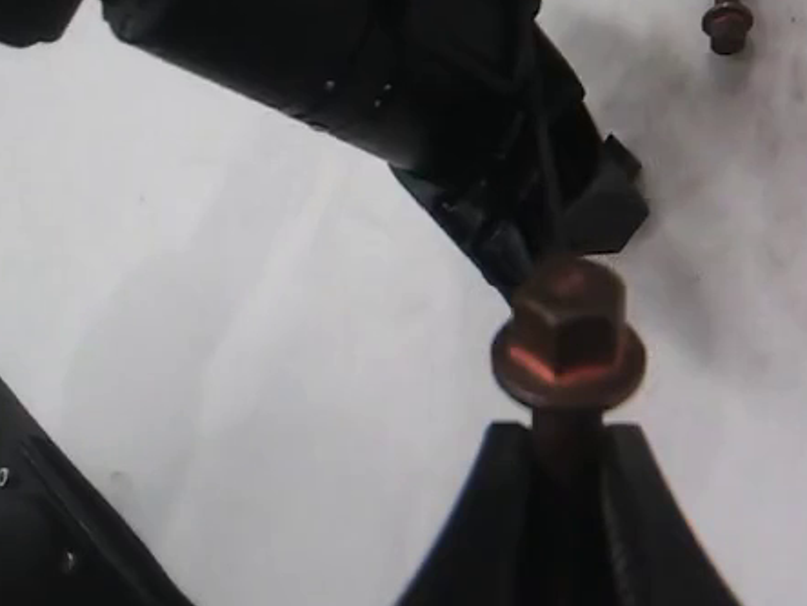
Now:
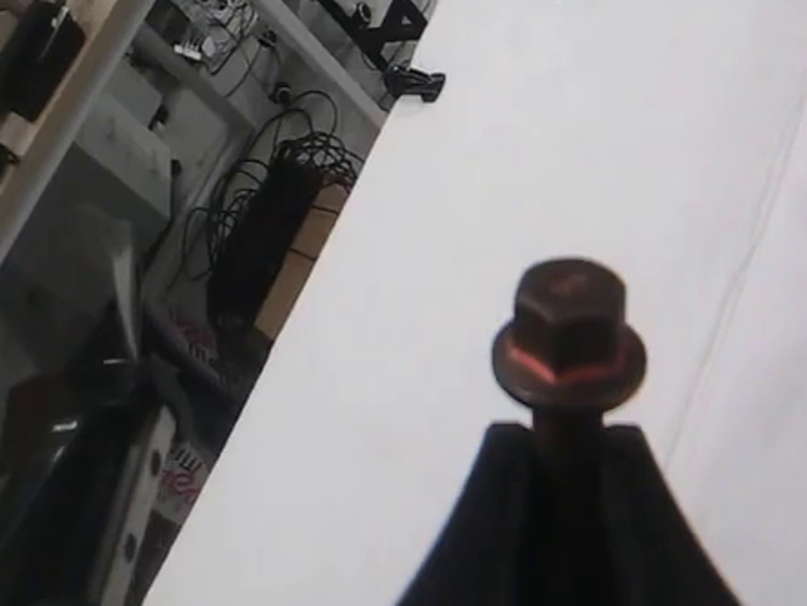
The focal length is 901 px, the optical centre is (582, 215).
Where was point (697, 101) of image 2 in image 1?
out of view
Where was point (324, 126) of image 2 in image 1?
out of view
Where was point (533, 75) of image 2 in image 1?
out of view
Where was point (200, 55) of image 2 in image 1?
out of view
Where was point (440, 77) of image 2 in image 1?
out of view
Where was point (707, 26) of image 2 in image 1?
out of view
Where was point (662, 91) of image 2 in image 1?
out of view
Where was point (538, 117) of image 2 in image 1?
out of view
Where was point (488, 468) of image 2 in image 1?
on the gripper
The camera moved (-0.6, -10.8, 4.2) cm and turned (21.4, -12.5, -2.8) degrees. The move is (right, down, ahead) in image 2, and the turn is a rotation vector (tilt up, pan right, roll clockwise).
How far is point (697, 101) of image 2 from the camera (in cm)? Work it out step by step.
Same point in image 1: out of view, so can't triangulate
Estimated depth ~ 48.6 cm
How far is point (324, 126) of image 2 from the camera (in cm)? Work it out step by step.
Same point in image 1: out of view, so can't triangulate
Estimated depth ~ 158.8 cm
